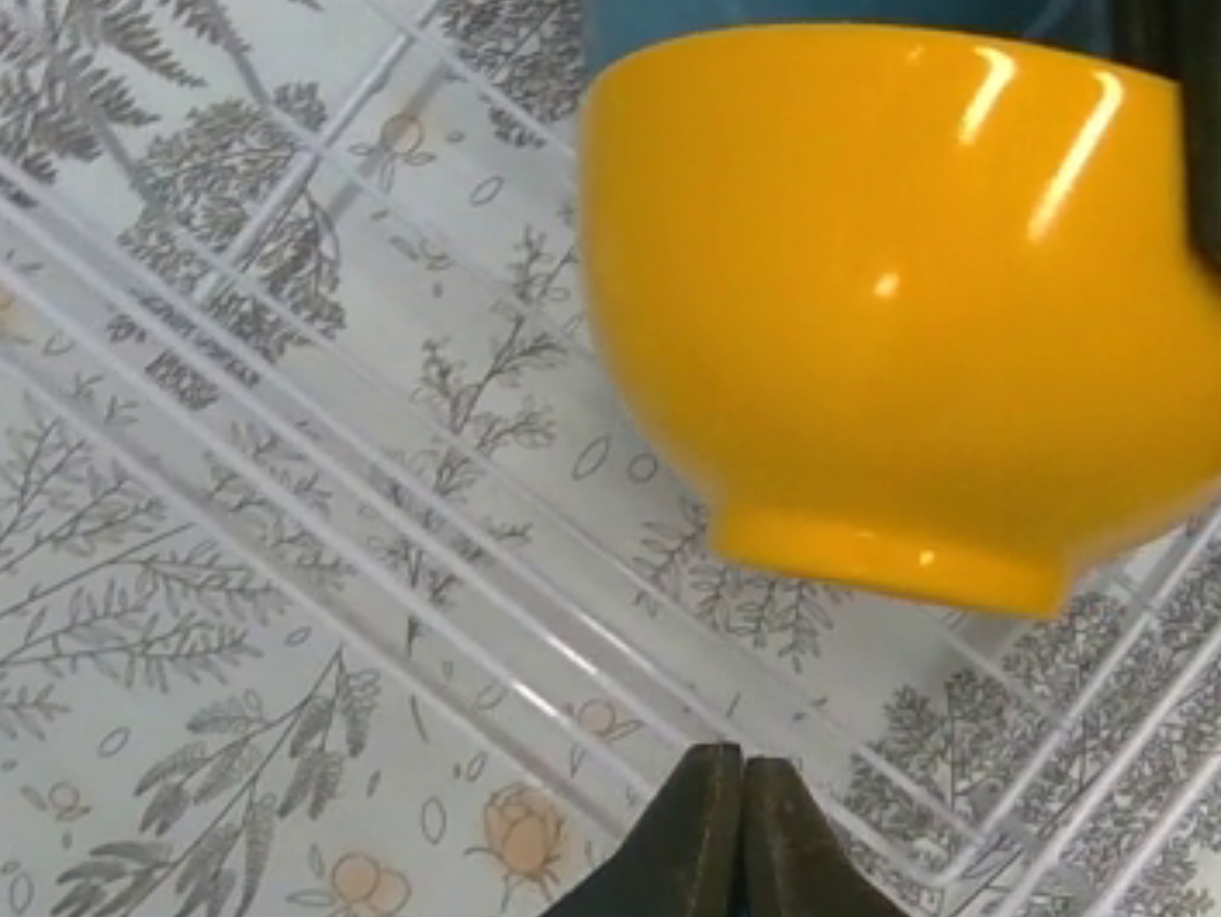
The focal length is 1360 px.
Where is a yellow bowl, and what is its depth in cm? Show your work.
Pixel: (907, 309)
Endpoints: (887, 588), (996, 42)
Size in pixels = sqrt((996 - 887)**2 + (588 - 42)**2) = 557 px
Actual size ~ 6.6 cm
Depth = focal length * actual size / size in pixels = 1360 * 6.6 / 557 = 16.1 cm
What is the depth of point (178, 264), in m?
0.30
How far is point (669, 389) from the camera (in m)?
0.18
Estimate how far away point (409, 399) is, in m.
0.30
